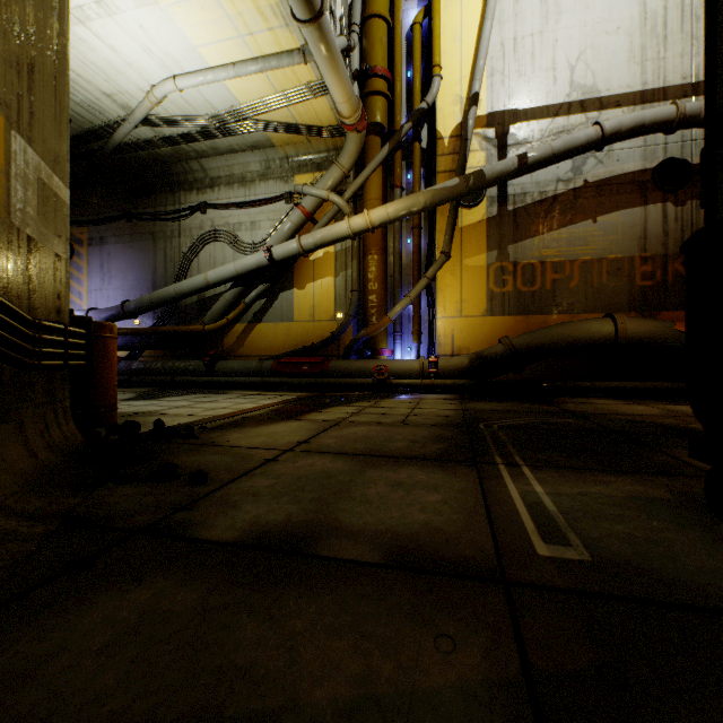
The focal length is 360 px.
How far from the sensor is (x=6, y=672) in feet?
2.84

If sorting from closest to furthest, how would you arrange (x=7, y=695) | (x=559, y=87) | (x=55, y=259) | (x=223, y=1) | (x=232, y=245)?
(x=7, y=695) < (x=55, y=259) < (x=223, y=1) < (x=559, y=87) < (x=232, y=245)

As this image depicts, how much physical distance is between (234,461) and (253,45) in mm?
8628

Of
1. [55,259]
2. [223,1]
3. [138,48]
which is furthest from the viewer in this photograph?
[138,48]

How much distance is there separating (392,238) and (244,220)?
4779mm

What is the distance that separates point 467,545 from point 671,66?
12840 millimetres

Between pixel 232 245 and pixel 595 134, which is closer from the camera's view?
pixel 595 134

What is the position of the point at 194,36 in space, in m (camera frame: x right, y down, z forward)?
(-3.29, -6.42, 7.14)

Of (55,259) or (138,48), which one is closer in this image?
(55,259)

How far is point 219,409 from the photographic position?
561cm

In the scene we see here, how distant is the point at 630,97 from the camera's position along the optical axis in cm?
895

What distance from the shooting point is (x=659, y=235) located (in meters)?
8.80

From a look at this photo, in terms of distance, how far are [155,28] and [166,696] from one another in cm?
1009

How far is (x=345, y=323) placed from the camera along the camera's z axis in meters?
10.4

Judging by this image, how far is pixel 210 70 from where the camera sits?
779 centimetres

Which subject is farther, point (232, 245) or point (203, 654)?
point (232, 245)

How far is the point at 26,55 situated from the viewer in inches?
85.4

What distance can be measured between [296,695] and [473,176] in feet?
32.3

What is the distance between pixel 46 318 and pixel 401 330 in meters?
8.71

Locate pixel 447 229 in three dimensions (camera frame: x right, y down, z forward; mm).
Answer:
(2295, -3496, 9602)

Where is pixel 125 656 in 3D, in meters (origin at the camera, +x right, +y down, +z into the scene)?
(-0.59, 0.74, 0.91)

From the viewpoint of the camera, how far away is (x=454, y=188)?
8781mm

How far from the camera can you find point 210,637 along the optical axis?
0.97 m
